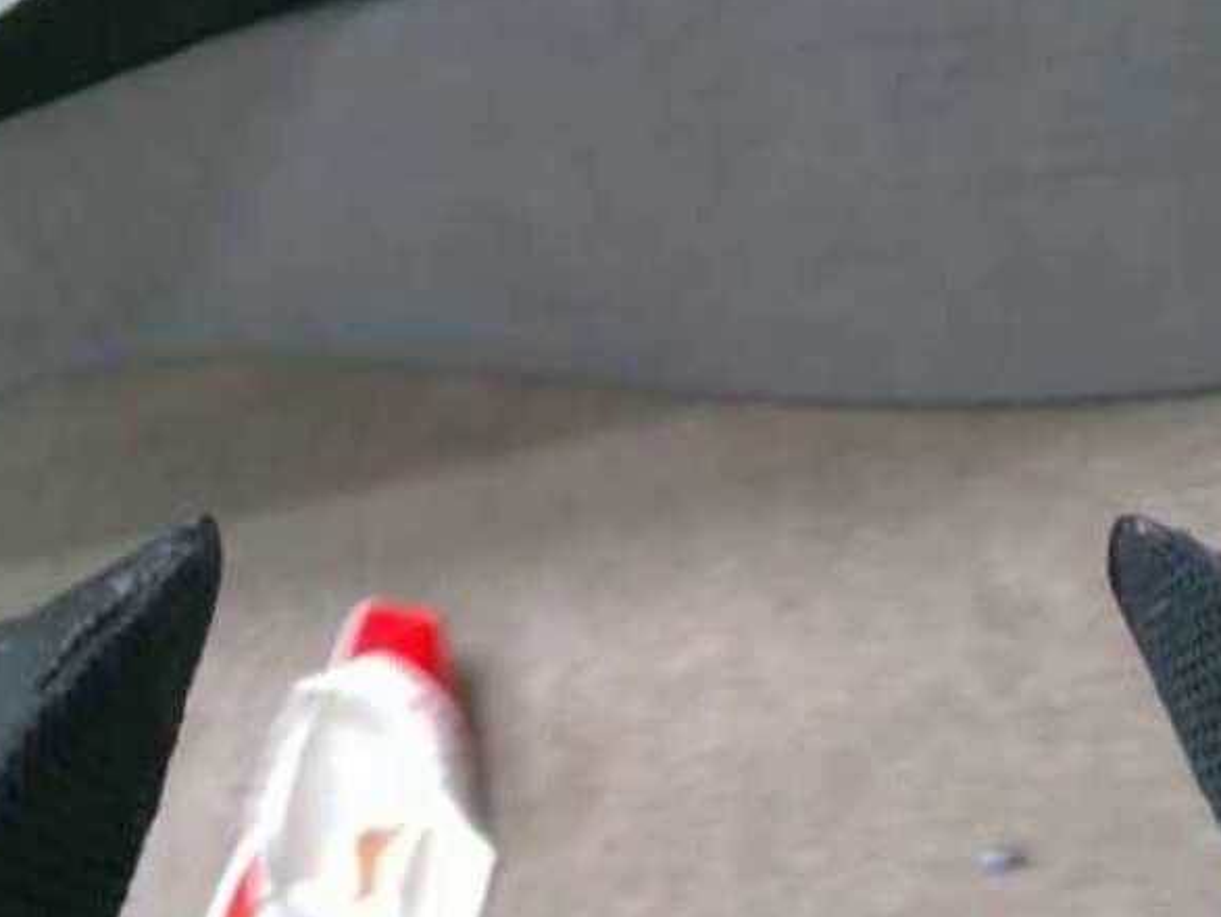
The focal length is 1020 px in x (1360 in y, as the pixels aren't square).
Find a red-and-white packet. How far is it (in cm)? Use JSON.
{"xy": [353, 890], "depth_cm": 41.0}
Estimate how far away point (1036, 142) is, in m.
0.353
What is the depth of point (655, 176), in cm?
40.9
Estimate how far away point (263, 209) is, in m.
0.505
